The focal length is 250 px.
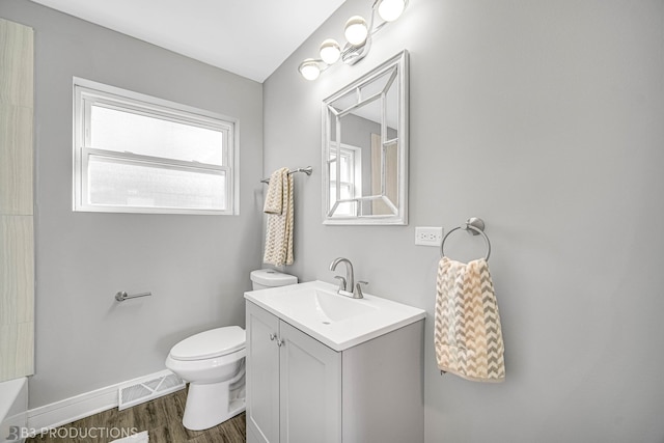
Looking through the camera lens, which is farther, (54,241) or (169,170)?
(169,170)

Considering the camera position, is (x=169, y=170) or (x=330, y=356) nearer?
(x=330, y=356)

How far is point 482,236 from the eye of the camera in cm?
95

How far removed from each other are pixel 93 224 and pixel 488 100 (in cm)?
230

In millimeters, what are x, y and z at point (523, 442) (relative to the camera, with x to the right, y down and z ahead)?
(653, 753, 868)

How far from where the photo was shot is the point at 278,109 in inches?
84.9

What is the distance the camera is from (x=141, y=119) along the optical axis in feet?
6.35

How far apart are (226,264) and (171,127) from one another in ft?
3.94

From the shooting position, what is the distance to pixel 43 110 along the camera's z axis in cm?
152

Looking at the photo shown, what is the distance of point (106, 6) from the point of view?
1.55 meters

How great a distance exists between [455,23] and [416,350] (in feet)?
4.47

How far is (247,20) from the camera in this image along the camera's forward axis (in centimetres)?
167

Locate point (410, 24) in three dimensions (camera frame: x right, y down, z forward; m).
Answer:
(0.36, -0.92, 1.18)

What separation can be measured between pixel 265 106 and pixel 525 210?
2221mm

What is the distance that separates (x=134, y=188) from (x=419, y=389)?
2.23 metres

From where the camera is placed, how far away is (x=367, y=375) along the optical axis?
2.94ft

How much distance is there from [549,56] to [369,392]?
1.26 metres

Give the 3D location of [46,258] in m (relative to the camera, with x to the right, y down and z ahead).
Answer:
(-1.71, 0.22, 1.52)

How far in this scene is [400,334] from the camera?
3.38 feet

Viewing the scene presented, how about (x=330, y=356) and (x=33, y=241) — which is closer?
(x=330, y=356)

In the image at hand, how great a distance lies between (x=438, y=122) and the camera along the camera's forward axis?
1.10 metres
